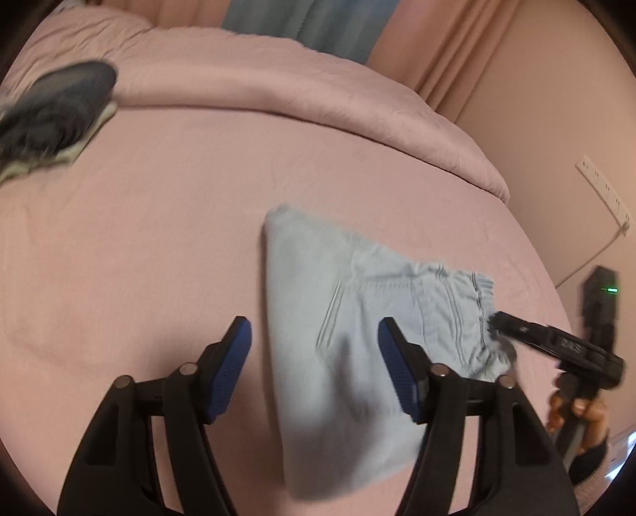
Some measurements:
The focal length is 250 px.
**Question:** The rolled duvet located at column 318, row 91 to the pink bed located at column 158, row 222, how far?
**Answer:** 0.380 meters

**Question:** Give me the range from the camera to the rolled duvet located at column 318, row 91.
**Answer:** 0.390 meters

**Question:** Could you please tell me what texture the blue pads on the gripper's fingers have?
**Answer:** Ridged, with fine parallel grooves

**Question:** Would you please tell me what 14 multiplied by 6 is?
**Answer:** 84

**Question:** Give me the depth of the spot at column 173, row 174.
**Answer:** 0.233 meters

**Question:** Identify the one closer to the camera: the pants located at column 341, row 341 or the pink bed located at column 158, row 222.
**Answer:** the pants

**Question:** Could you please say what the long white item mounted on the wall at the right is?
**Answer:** A power strip

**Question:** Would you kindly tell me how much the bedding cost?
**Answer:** I can't tell that from the photo.

